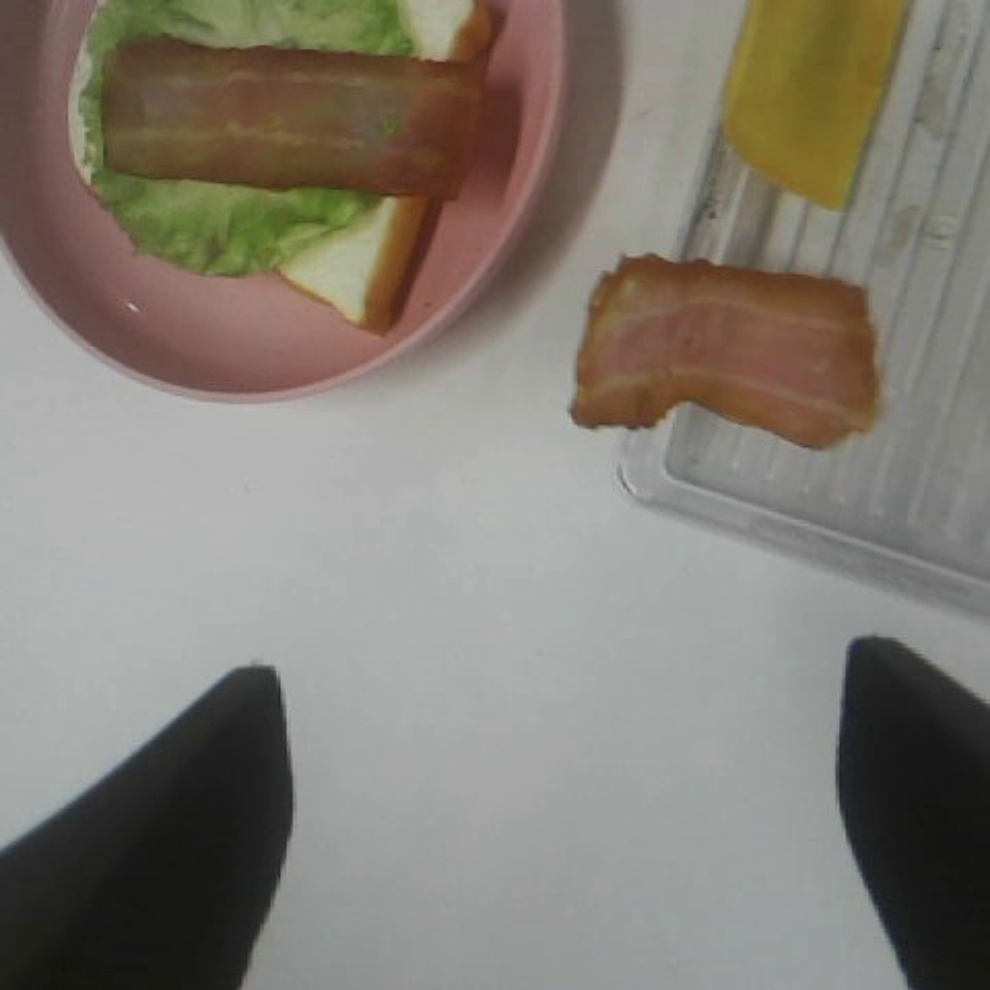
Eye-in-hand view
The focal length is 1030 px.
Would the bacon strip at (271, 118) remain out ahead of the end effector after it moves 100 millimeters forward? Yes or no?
yes
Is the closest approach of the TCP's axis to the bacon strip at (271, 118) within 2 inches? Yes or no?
no
